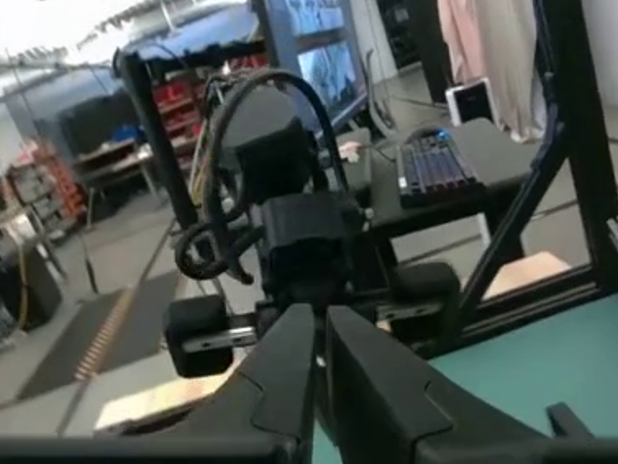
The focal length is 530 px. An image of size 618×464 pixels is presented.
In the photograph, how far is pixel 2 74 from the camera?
4.56 meters

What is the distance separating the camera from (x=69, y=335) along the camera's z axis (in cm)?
369.2

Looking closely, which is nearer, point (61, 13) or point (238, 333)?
point (238, 333)

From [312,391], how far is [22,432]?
317.7cm

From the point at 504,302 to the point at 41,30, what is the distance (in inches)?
196.86

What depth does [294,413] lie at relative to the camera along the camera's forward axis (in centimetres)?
6.3

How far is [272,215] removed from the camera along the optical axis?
12.42 inches

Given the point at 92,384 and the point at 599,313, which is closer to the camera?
the point at 599,313

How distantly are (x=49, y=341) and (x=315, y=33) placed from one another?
3434 mm

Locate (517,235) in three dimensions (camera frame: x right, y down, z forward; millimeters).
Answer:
(251, 4, 662)

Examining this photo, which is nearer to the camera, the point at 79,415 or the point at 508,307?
the point at 508,307

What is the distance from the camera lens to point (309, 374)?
7.4 centimetres

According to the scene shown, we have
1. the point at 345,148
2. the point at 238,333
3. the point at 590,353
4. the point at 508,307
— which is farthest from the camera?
the point at 345,148

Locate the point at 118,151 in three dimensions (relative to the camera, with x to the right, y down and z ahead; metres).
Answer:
(-1.892, -0.798, 5.148)

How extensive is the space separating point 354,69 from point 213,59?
1.435ft

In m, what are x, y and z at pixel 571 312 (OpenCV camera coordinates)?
(0.326, 0.100, 0.683)

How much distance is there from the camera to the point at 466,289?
68.8cm

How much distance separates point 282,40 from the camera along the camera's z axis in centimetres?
94.9

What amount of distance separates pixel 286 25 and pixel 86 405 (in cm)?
242.7

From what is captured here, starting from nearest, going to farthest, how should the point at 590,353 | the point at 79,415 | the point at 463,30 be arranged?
1. the point at 590,353
2. the point at 79,415
3. the point at 463,30

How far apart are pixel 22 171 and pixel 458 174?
4.72m

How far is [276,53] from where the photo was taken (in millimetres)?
921

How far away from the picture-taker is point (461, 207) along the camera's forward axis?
1.03m
